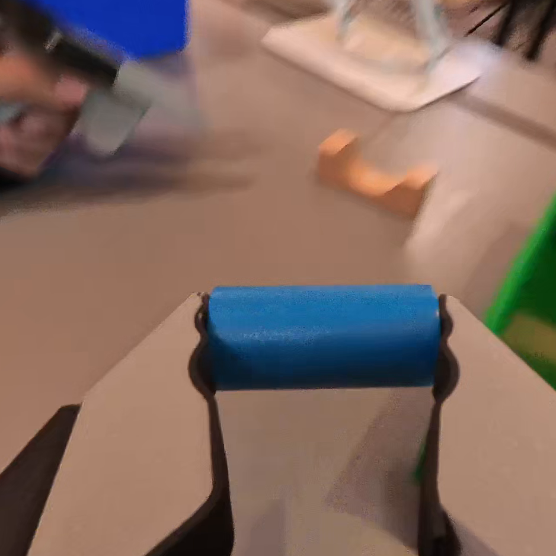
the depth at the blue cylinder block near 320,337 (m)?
0.121 metres
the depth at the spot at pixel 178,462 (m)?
0.077 metres
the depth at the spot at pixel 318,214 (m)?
0.380 metres
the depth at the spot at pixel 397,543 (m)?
0.201 metres
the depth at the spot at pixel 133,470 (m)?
0.076 metres
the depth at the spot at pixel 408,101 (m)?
0.527 metres
